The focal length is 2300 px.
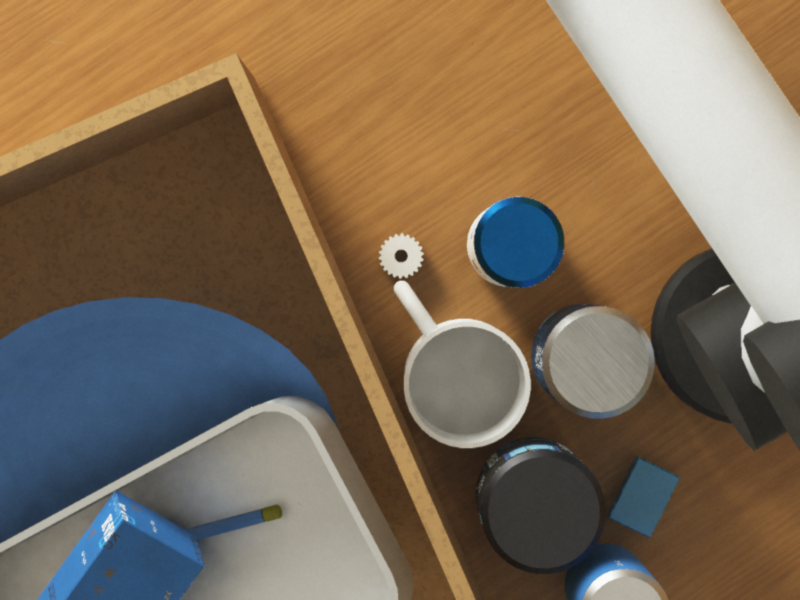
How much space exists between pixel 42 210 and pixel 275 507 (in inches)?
10.62

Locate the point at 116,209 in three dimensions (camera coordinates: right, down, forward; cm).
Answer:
(-18.0, -5.8, 146.3)

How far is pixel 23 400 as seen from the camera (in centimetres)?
133.9

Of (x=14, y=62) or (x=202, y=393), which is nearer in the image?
(x=202, y=393)

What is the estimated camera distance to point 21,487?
137.5 cm

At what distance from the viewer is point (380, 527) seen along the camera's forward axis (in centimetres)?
131.1

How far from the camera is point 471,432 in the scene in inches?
57.64

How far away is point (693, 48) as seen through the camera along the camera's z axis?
1037 millimetres

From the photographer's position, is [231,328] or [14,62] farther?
[14,62]

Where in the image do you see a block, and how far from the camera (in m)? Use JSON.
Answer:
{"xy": [642, 496], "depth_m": 1.451}

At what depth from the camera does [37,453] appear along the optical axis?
4.483 feet

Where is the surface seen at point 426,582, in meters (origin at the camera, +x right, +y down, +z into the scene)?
(0.017, 0.180, 1.466)

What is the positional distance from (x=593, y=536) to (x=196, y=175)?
0.344 meters

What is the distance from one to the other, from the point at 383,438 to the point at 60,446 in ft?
0.708

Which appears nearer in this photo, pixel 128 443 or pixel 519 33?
pixel 128 443

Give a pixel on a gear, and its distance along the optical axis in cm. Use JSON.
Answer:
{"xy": [396, 246], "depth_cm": 145.2}

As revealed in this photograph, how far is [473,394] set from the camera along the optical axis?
1464 mm

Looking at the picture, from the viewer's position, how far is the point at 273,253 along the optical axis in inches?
57.63

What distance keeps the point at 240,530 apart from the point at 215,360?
102mm
